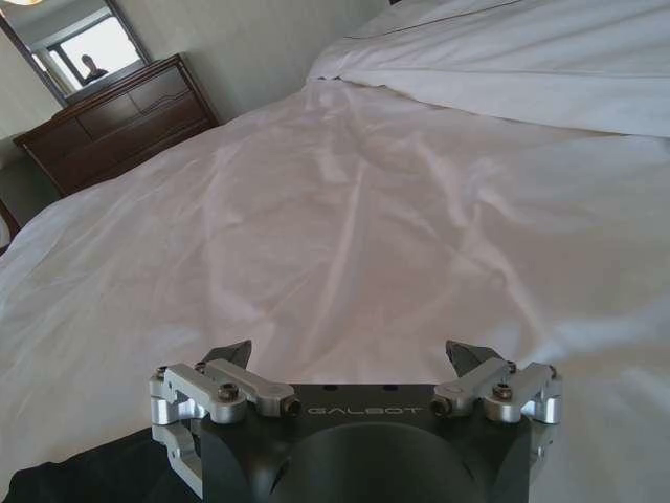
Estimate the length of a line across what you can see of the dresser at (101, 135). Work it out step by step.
Actual size ≈ 110.9 cm
Edge pixels: (41, 167), (197, 87)
Apparent size = √((197 - 41)² + (167 - 87)²) = 175 px
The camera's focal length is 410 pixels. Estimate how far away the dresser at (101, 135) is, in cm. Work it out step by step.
Distance = focal length × actual size / apparent size = 410 × 110.9 / 175 = 259.8 cm
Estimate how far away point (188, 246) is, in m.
0.582
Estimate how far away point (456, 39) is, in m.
0.581
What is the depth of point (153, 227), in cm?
71.5
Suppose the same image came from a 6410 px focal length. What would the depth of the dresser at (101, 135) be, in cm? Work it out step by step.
Distance = focal length × actual size / apparent size = 6410 × 110.9 / 175 = 4062.1 cm
